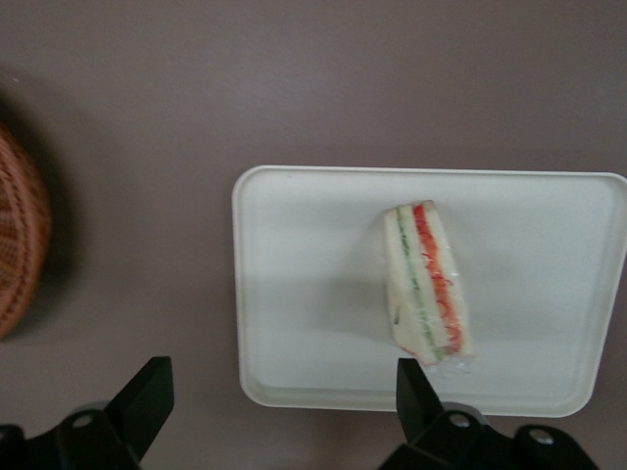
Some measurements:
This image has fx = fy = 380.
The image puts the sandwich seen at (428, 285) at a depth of 31.9 cm.
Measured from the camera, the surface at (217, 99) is 35.2 cm away.
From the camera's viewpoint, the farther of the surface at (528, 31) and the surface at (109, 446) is the surface at (528, 31).
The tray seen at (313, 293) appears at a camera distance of 39.7 cm.
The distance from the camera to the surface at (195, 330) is 41.6 cm.
